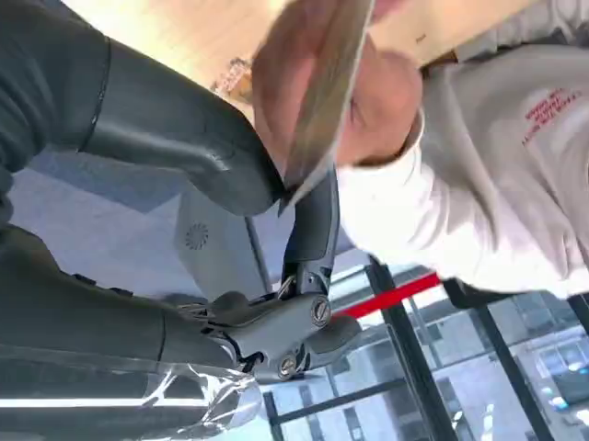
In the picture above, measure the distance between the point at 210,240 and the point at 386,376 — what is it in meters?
2.396

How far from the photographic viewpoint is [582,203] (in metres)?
0.553

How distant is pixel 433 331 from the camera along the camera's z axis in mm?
3146

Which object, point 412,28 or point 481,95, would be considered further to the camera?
point 481,95

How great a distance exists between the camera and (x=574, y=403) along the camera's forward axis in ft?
8.895

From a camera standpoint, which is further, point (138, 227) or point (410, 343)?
point (410, 343)

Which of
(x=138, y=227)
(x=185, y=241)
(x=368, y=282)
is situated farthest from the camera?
(x=368, y=282)

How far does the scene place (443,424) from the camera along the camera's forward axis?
2794 mm

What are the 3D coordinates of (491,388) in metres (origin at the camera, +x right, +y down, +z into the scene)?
(1.430, 1.219, 2.871)

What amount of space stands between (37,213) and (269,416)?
248.7 centimetres

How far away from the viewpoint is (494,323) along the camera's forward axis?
9.933 feet

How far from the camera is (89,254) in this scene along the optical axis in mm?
2356

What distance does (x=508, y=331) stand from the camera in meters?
2.980

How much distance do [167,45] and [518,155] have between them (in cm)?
51.5

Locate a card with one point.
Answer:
[327,92]

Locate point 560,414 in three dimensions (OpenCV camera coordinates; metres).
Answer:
(1.825, 1.340, 2.721)

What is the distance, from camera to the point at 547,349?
286.9 cm

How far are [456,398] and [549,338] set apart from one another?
2.626 feet
